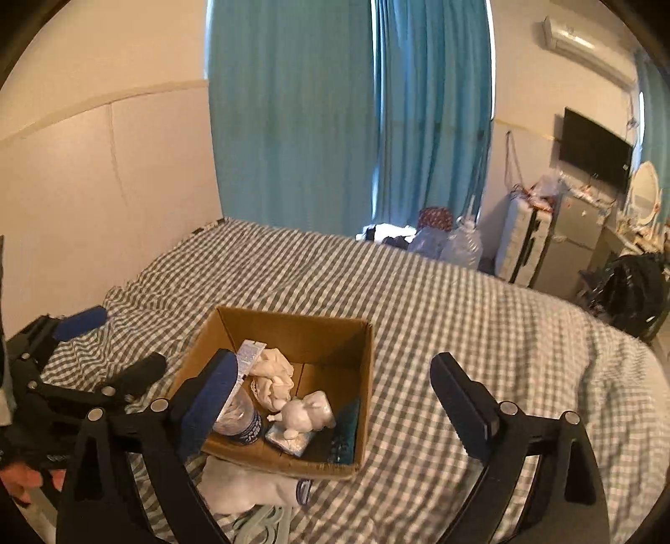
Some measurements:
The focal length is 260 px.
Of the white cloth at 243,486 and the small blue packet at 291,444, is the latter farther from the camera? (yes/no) Yes.
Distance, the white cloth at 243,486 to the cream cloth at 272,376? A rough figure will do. About 158 mm.
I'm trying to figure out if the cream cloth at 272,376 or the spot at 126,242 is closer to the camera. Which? The cream cloth at 272,376.
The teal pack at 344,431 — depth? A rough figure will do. About 260 mm.
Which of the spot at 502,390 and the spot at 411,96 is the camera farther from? The spot at 411,96.
